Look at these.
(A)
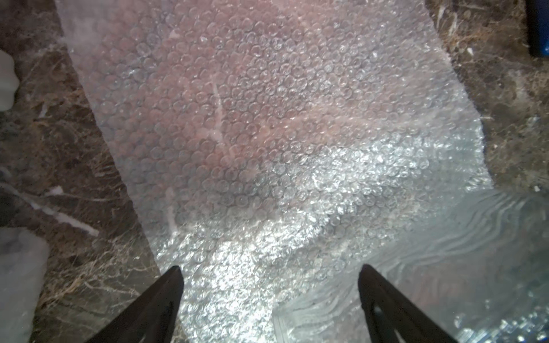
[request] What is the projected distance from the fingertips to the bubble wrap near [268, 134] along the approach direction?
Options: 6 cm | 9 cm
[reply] 9 cm
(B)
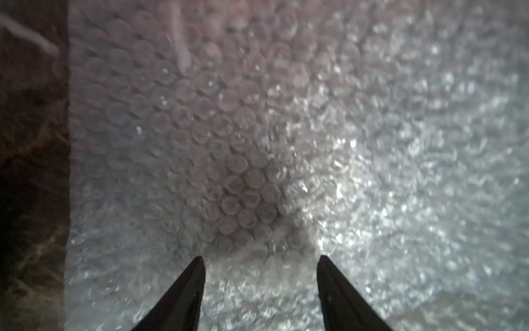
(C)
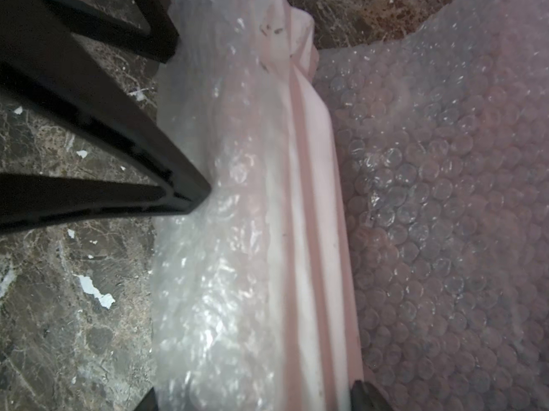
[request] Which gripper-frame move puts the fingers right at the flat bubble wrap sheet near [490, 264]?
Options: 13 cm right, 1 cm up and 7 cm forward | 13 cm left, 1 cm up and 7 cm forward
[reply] 13 cm right, 1 cm up and 7 cm forward
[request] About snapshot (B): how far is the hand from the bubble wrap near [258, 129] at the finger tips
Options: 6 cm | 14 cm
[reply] 6 cm
